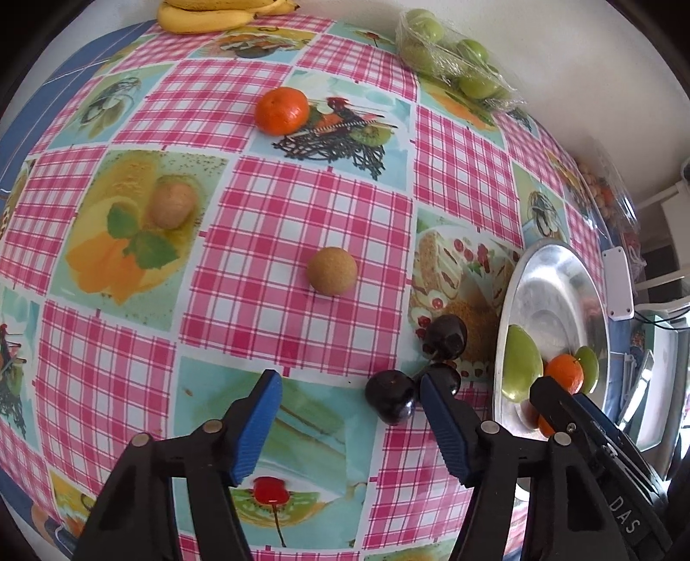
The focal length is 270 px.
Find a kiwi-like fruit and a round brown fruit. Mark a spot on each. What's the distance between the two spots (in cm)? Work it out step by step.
Kiwi-like fruit: pixel (171, 204), depth ≈ 11.0 cm
Round brown fruit: pixel (332, 271), depth ≈ 12.9 cm
Difference in the image plane ≈ 9.4 cm
Depth difference = 12.9 − 11.0 = 1.9 cm
Total distance = √(difference in the image plane² + depth difference²) = √(9.4² + 1.9²) = 9.6 cm
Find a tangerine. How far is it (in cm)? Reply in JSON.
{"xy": [282, 108], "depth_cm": 13.1}
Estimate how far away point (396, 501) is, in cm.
13.5
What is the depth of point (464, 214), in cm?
18.9
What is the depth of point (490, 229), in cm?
19.6
